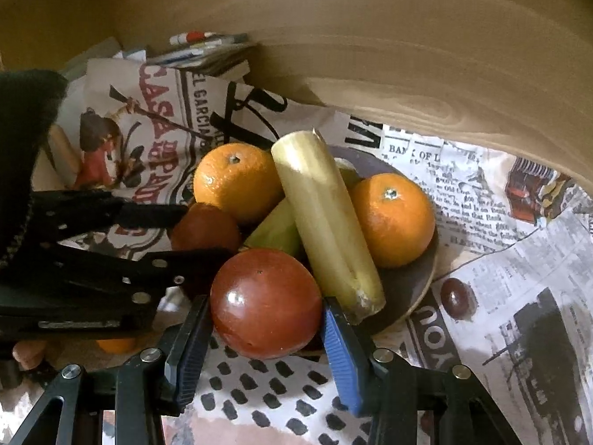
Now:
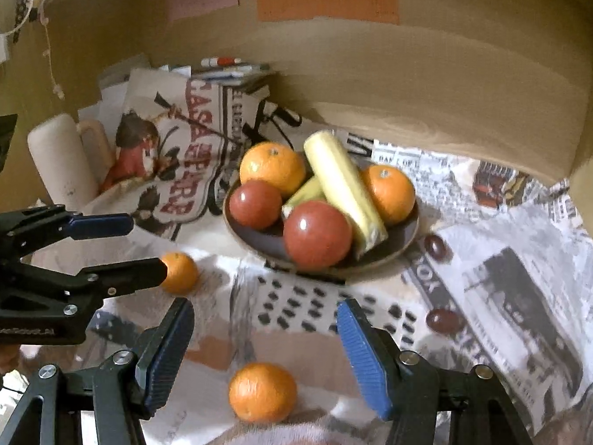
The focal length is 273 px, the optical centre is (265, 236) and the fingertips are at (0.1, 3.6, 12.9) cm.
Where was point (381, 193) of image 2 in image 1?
[384, 225]
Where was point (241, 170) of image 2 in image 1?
[195, 183]
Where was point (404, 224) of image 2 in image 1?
[416, 265]
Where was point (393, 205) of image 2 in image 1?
[401, 242]
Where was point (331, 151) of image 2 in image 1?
[307, 163]
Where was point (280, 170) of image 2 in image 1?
[240, 185]
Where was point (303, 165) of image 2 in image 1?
[274, 176]
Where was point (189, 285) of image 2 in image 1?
[127, 347]
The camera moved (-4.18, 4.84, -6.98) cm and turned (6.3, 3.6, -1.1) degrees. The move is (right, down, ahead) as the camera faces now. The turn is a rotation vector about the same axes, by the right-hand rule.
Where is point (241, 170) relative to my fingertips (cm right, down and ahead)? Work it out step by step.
In image 1: (195, 183)
Lens distortion: small
Without the rotation = (195, 183) rotated by (-6.3, -3.6, 1.1) degrees = (178, 211)
Shift in x = 178 - 241 = -63 px
Pixels from centre = 178 - 265 = -87 px
Depth = (focal length * move right - pixels from centre * move ahead) / shift = (273 * (-4.18) - (-87) * (-6.98)) / (-63) = (-1141.14 - 607.26) / (-63) = -1748.4 / (-63) = 27.8 cm
Right of the camera: about -2.5 cm
Down from the camera: about -6.9 cm
Offset = (right, down, depth) - fingertips = (-2.5, -6.9, 27.8) - (0.1, 3.6, 12.9) = (-2.6, -10.5, 14.9) cm
Between the fingers? no
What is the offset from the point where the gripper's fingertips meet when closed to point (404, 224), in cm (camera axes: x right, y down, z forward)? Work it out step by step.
In image 1: (416, 265)
Lens distortion: large, but it mostly cancels out here
Without the rotation = (416, 265) rotated by (-6.3, -3.6, 1.1) degrees = (396, 297)
Shift in y = 297 - 224 = 73 px
Pixels from centre = 297 - 236 = 61 px
Depth = (focal length * move down - pixels from centre * move ahead) / shift = (273 * 4.84 - 61 * (-6.98)) / 73 = (1321.32 - (-425.78)) / 73 = 1747.1 / 73 = 23.9 cm
Right of the camera: about 13.4 cm
Down from the camera: about -1.2 cm
Offset = (right, down, depth) - fingertips = (13.4, -1.2, 23.9) - (0.1, 3.6, 12.9) = (13.3, -4.8, 11.0) cm
Between the fingers? no
